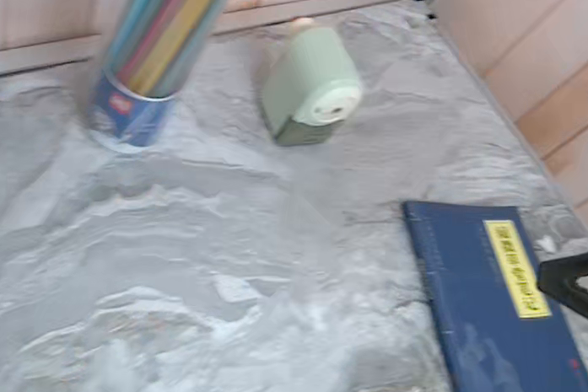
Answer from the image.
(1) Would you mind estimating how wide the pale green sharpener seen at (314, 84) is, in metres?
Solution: 0.077 m.
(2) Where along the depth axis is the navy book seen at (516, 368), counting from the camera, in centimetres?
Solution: 46.7 cm.
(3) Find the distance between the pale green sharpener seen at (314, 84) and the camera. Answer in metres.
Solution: 0.444 m.
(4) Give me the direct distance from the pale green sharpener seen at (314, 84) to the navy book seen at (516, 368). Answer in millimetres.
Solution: 276 mm.
